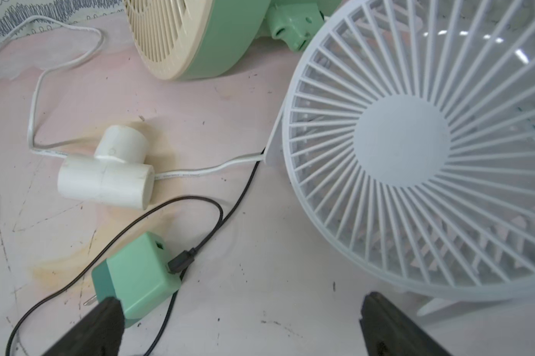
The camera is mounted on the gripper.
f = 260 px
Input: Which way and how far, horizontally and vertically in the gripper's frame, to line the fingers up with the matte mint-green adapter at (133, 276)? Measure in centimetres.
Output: Left by 7 cm / down by 5 cm
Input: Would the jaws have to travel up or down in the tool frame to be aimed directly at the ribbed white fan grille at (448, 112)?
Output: Up
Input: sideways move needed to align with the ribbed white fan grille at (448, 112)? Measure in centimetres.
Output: Right by 8 cm
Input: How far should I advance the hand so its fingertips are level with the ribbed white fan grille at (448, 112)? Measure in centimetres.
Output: 4 cm
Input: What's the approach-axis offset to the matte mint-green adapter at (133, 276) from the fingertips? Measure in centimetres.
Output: 5 cm
